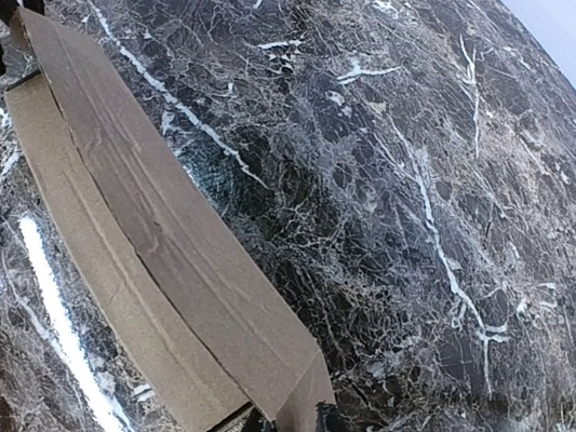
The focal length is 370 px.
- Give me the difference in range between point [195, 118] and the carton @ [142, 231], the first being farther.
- 149 mm
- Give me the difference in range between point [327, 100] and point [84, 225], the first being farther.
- 156 mm
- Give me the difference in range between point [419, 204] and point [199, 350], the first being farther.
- 145 mm
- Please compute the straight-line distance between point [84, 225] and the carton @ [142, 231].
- 37 mm
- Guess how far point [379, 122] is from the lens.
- 282 mm
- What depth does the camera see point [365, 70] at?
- 301 mm
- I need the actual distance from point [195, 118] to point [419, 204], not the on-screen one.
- 175 mm
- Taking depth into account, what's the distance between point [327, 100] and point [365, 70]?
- 55 mm
